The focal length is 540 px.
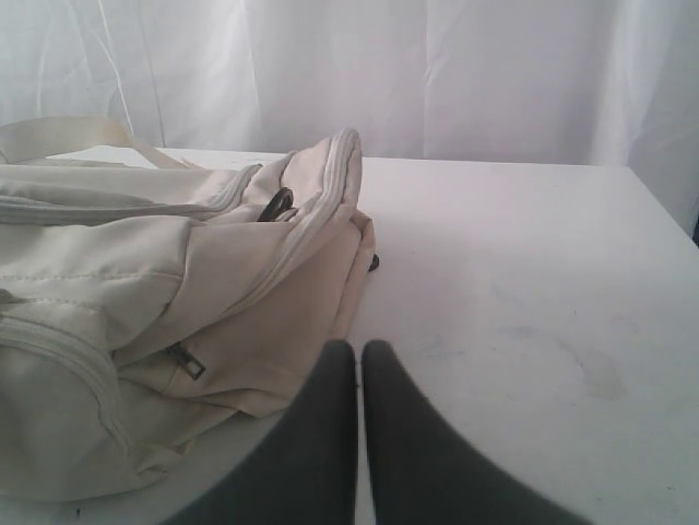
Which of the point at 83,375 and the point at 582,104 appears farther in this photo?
the point at 582,104

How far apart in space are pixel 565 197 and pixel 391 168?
0.214 metres

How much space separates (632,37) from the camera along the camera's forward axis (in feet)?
2.208

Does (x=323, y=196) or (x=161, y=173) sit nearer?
(x=323, y=196)

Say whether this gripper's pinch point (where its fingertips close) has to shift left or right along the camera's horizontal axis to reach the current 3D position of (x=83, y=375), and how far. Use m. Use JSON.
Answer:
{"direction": "left", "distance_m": 0.114}

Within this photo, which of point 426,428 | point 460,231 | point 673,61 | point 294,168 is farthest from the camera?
point 673,61

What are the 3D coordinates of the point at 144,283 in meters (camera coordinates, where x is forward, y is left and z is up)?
(0.249, 0.093, -0.020)

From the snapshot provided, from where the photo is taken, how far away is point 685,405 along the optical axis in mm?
343

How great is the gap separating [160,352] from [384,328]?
176 millimetres

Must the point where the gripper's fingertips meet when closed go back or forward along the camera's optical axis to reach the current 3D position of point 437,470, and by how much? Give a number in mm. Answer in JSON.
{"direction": "back", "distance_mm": 51}

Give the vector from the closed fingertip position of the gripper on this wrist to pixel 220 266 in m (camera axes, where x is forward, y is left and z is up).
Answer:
(0.154, 0.066, 0.021)

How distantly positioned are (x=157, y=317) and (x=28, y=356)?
0.055 meters

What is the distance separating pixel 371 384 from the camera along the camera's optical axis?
9.7 centimetres

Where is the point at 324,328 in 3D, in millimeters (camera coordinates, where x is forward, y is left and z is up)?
(376, 16, -61)

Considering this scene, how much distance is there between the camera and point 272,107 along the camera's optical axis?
30.97 inches

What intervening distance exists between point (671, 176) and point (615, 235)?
0.838 ft

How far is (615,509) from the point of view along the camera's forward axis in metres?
0.283

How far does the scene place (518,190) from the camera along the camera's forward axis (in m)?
0.634

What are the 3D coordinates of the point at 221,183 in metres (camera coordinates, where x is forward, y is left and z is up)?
(0.402, 0.094, 0.043)

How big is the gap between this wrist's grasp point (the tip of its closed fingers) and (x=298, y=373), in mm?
237

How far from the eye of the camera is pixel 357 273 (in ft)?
1.433

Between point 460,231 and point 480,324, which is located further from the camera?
point 460,231

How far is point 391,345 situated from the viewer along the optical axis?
0.399 meters

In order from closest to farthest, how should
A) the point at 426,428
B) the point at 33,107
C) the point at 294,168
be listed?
the point at 426,428
the point at 294,168
the point at 33,107

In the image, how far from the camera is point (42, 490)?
0.259 m

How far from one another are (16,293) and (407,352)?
249 mm

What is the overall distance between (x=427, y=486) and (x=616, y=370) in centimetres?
35.7
